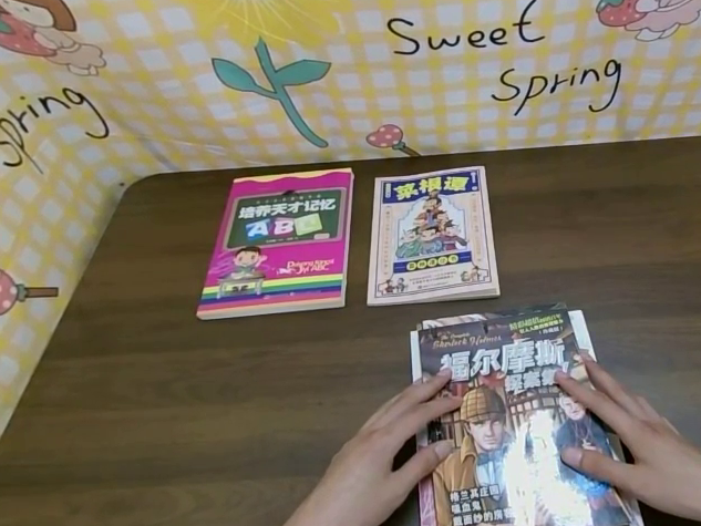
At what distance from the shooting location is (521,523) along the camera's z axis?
39.6 cm

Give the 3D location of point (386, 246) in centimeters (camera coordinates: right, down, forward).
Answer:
(4.3, -2.2, 64.4)

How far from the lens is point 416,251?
623 mm

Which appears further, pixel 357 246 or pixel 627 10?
pixel 357 246

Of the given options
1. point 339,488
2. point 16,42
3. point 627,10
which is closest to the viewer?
point 339,488

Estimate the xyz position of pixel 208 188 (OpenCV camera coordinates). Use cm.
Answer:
(-18.6, -11.4, 79.2)

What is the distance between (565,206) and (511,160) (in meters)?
0.12

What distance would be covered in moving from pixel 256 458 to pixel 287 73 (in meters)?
0.44

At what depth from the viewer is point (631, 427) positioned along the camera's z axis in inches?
15.45

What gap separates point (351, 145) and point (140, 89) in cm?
24.5

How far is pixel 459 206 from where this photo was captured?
0.64 meters

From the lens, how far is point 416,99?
630 mm

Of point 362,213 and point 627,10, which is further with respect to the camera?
point 362,213

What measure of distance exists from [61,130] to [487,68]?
518 mm

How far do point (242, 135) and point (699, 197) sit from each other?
57.8cm

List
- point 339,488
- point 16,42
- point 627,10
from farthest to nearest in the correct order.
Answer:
point 16,42 → point 627,10 → point 339,488

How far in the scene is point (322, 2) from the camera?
522 millimetres

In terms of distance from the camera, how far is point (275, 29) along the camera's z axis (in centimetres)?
56.7

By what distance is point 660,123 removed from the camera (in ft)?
2.09

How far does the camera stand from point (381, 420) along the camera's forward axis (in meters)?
0.44

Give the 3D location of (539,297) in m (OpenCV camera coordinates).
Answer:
(0.200, 0.042, 0.556)

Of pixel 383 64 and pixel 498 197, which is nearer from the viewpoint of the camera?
pixel 383 64

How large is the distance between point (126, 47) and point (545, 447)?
23.04 inches
